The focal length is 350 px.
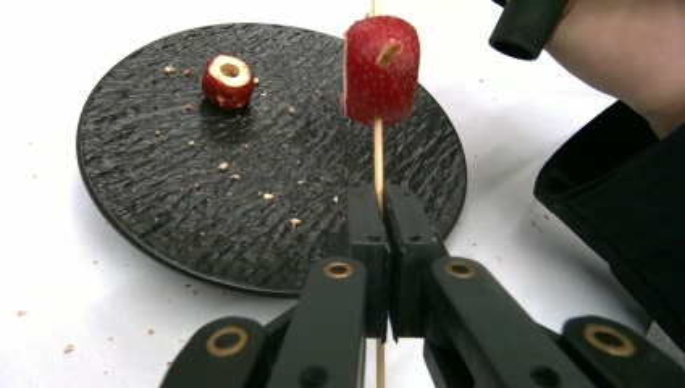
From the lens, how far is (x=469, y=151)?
256 mm

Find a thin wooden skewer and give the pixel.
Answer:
(377,152)

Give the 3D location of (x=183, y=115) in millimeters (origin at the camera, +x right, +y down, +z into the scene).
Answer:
(-90, -44, 197)

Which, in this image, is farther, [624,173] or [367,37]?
[624,173]

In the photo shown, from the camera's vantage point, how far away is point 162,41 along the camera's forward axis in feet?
0.711

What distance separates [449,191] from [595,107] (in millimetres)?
253

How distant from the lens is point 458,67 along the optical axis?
1.081ft

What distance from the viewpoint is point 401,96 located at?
0.095 m

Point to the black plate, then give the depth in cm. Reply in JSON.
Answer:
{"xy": [160, 210], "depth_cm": 15.2}

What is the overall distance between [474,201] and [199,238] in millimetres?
165

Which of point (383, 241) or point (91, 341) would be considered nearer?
point (383, 241)

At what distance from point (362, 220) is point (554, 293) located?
0.163 m

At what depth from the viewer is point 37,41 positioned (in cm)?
22.4

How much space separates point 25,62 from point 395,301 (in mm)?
263

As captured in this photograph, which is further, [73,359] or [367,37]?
[73,359]

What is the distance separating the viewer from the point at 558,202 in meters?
0.185

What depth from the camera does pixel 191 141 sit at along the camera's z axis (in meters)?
0.187

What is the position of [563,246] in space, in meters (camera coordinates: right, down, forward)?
(0.138, 0.033, 0.218)

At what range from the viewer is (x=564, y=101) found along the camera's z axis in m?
0.336
